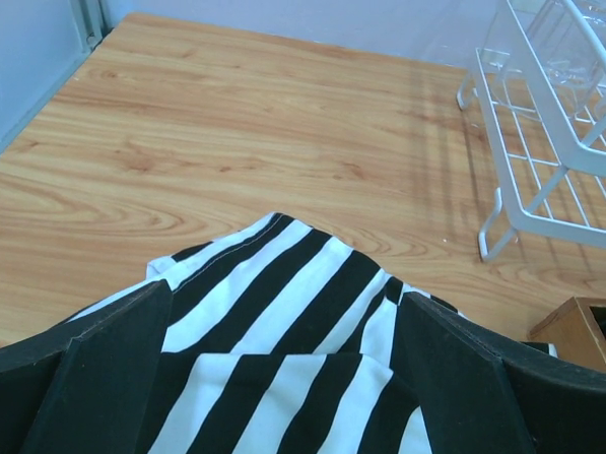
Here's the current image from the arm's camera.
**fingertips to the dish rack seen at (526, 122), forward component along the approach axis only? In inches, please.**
Looking down the gripper's axis, the fingertips are behind the dish rack seen at (526, 122) by 12.4in.

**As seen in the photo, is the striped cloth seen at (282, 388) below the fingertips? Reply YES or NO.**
YES.

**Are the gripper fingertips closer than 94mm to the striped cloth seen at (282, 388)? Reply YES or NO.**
YES

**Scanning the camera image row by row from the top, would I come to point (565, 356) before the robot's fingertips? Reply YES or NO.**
NO.

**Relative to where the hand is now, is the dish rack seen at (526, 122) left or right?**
Relative to the gripper, the dish rack seen at (526, 122) is on the right.

